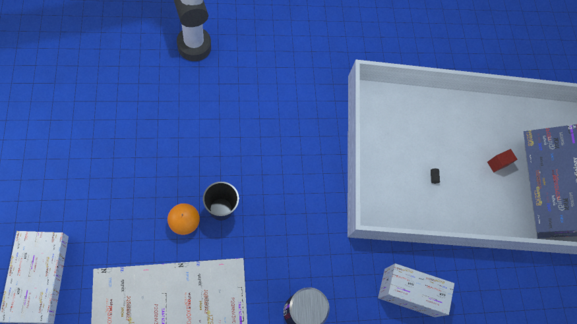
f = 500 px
Query: Compute the depth of the spot at pixel 10,24 in camera coordinates. I need it in centimetres.
Result: 116.6 cm.
Query: Need the camera-distance difference: the cap @ 434,176 minus the can @ 306,309. I need it in centimetres.
Result: 22.3 cm.
Query: Quick sanity check: the box @ 33,278 more than 200 cm out from the camera? Return a boolean.
Result: False
Query: Give the depth of the spot at pixel 77,75 relative to the camera. I need it in centimetres.
Result: 114.0 cm.
Query: Can you tell how far the cup @ 221,200 is from the camera in centimetres?
Result: 107.2 cm.
